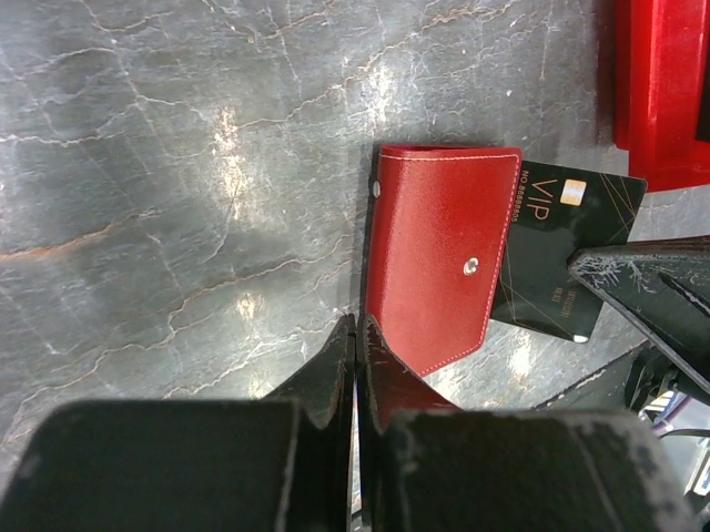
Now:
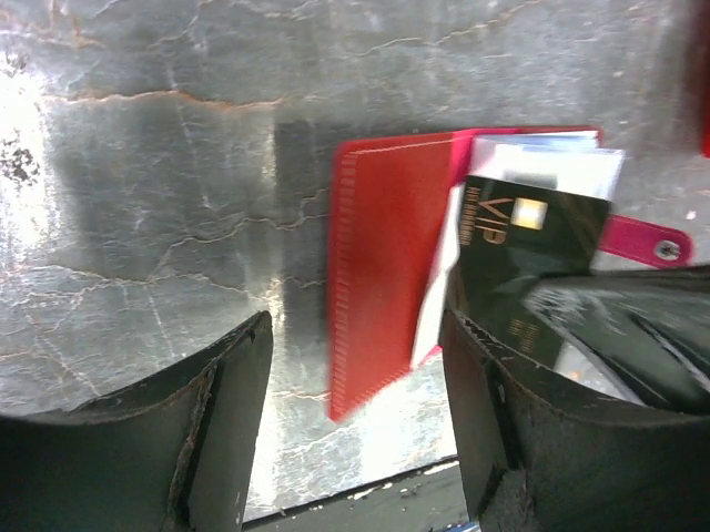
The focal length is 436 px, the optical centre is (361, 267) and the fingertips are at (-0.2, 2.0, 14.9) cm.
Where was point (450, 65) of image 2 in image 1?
[309, 136]
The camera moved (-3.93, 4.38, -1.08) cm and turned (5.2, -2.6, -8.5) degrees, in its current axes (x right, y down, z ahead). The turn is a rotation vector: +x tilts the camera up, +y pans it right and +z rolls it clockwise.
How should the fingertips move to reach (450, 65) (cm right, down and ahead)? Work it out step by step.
In image 1: (309, 136)
Lens distortion: small
With the camera's turn undone = (309, 136) rotated by (-5.2, 2.6, 8.5) degrees = (346, 174)
Parallax in y = 174 − 65 = 109 px
Pixels from centre = 174 − 267 = -93 px
Depth = (focal length × move down − pixels from centre × move ahead) / parallax = (436 × 4.38 − (-93) × (-1.08)) / 109 = (1909.68 − 100.44) / 109 = 1809.24 / 109 = 16.6 cm
Right of the camera = (x − centre x) × depth / focal length = (450 − 361) × 16.6 / 436 = 3.4 cm
Down from the camera = (y − centre y) × depth / focal length = (65 − 267) × 16.6 / 436 = -7.7 cm
From the fingertips = (right, down, depth) − fingertips = (3.4, -7.7, 16.6) − (-0.2, 2.0, 14.9) = (3.6, -9.7, 1.7) cm
Between the fingers? no
